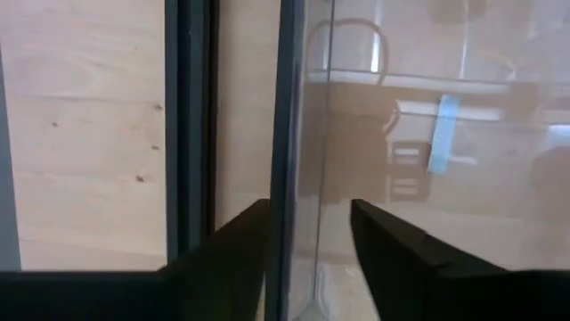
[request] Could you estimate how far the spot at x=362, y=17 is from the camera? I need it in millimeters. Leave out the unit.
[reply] 149
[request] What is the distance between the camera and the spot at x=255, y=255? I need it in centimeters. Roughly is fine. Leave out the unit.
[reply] 8
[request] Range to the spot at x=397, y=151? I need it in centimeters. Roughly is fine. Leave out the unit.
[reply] 16
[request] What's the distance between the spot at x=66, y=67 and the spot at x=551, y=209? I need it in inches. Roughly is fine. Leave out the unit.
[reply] 11
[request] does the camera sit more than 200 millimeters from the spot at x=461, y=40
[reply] nope
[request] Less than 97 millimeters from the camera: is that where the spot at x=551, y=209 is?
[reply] nope
